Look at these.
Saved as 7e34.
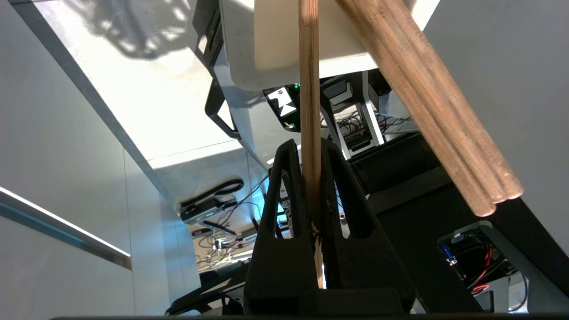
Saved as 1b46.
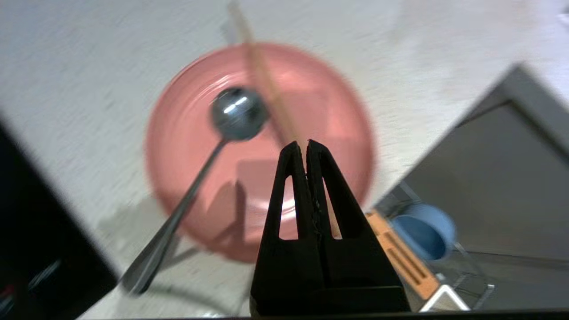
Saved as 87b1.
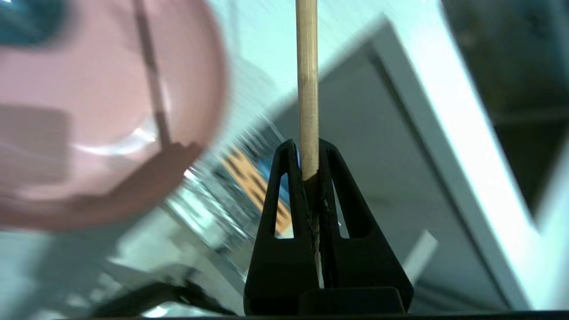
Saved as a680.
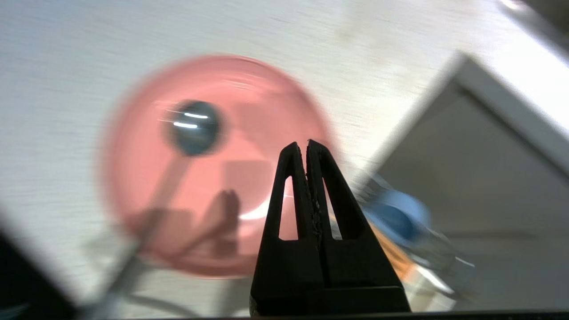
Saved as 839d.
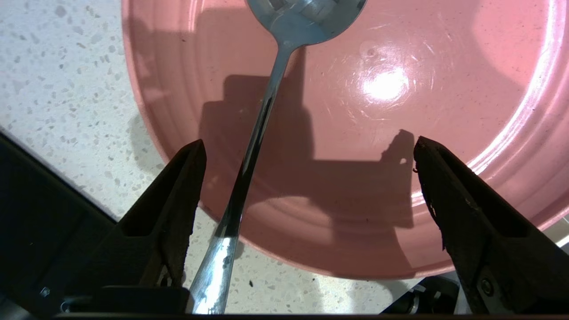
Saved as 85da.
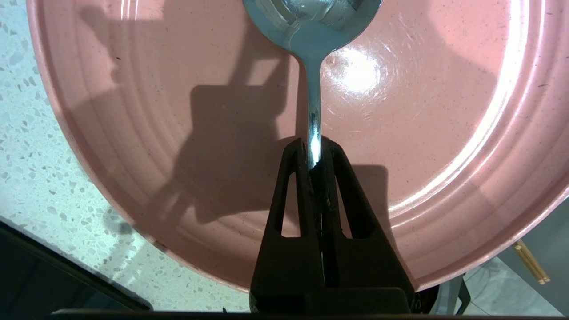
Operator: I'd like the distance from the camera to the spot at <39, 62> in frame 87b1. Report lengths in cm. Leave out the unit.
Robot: 19.6
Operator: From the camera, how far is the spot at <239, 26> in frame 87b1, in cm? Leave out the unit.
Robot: 26.4
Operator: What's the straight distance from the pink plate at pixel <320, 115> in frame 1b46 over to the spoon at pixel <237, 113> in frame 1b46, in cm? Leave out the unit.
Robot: 8.4
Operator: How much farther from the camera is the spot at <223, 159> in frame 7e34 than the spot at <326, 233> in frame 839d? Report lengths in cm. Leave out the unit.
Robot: 101.1
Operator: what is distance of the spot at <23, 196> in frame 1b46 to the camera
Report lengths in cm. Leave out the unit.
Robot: 25.9
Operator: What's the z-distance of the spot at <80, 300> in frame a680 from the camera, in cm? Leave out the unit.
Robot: 24.2
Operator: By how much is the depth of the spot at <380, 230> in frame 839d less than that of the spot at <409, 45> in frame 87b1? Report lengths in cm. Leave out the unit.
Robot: 21.3
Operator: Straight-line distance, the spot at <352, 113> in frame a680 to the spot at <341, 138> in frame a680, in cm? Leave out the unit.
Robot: 3.2
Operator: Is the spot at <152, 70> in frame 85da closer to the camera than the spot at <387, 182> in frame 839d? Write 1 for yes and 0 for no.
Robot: 1
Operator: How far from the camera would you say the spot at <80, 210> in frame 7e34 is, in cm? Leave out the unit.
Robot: 52.0
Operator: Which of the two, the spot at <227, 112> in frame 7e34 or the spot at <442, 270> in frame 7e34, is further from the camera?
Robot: spot at <227, 112> in frame 7e34
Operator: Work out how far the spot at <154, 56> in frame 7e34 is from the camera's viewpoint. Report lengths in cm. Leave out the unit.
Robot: 70.8
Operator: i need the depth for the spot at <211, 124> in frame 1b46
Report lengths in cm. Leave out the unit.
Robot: 28.3
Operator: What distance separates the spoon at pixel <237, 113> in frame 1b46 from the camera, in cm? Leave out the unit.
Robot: 27.7
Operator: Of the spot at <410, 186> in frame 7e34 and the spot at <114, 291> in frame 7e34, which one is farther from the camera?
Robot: spot at <114, 291> in frame 7e34
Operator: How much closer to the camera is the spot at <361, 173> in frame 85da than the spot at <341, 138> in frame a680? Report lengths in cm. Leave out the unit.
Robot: 16.3
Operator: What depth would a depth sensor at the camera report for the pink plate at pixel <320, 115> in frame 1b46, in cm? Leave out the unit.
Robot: 29.7
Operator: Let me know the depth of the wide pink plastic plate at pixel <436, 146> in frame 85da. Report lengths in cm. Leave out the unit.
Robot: 13.8
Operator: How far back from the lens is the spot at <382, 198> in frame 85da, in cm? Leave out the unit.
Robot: 14.3
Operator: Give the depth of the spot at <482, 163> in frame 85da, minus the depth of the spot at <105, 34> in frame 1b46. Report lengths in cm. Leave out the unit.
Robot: -17.7
